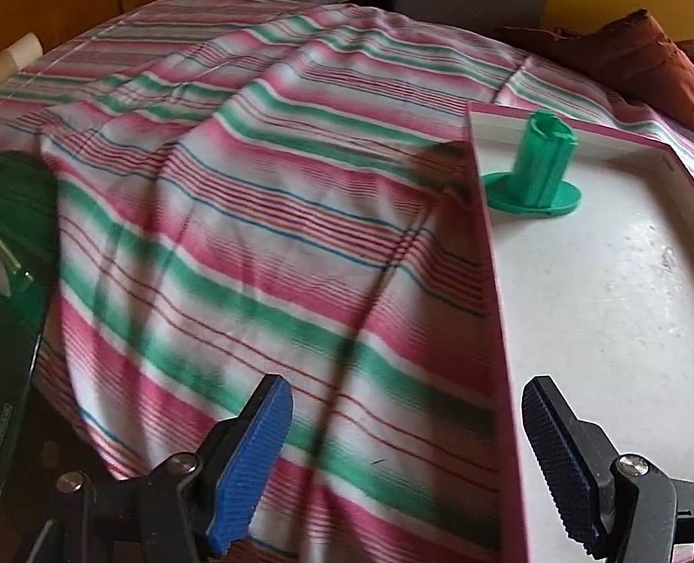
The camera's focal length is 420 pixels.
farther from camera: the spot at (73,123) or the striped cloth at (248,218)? The spot at (73,123)
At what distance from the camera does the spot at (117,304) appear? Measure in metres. 0.205 m
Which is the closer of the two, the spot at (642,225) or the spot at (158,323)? The spot at (158,323)
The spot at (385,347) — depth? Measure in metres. 0.185 m
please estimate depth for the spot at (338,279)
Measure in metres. 0.216 m
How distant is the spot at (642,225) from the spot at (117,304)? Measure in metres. 0.341 m
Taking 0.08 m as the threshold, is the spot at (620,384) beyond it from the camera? Yes
